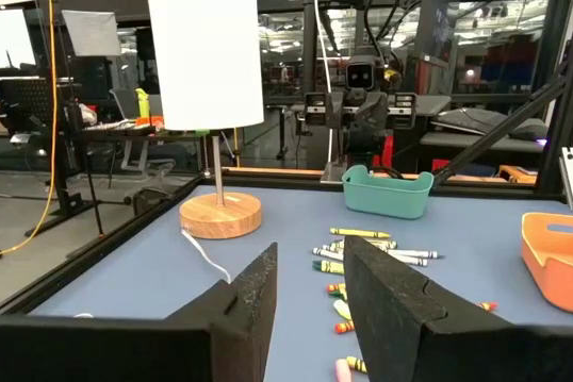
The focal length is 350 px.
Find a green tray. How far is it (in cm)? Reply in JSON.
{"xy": [393, 197], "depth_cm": 59.4}
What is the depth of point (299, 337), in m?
0.334
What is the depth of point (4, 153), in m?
3.490
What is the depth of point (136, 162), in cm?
316.6
